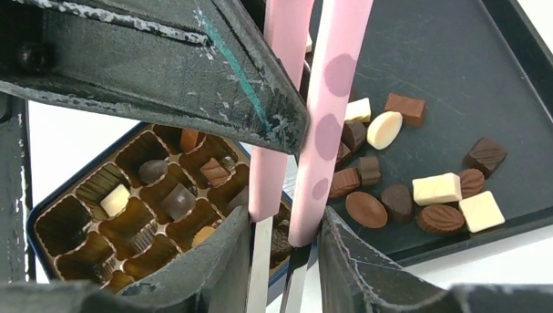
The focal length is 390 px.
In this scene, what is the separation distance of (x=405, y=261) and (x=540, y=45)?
22.7 centimetres

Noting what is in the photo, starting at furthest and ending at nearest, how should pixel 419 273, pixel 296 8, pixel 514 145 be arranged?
pixel 514 145, pixel 419 273, pixel 296 8

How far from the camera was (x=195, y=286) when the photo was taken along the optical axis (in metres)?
0.075

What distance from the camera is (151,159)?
37.1cm

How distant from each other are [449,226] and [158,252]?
0.785ft

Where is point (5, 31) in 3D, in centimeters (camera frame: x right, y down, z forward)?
(-6.4, -3.0, 9.6)

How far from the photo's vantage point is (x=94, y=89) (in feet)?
0.352

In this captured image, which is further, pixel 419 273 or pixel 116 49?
pixel 419 273

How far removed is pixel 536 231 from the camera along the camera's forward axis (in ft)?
1.001

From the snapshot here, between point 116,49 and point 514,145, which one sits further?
point 514,145

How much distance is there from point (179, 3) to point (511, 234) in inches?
11.51

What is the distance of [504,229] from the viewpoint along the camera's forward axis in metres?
0.290

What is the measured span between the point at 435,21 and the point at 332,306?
0.379m

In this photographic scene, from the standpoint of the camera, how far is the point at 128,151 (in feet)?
1.161

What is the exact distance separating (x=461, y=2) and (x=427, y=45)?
0.064m

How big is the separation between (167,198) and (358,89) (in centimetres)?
20.8

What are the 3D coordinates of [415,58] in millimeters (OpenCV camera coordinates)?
(138, -96, 387)

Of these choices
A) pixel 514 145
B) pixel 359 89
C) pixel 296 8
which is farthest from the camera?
pixel 359 89

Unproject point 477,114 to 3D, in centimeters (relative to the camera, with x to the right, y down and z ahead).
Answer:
(18.3, -3.8, 35.2)

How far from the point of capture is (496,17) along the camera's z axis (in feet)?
1.258

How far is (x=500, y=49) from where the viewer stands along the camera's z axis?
1.227 ft

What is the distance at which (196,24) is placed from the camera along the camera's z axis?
0.323 feet

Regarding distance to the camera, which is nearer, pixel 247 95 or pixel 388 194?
pixel 247 95
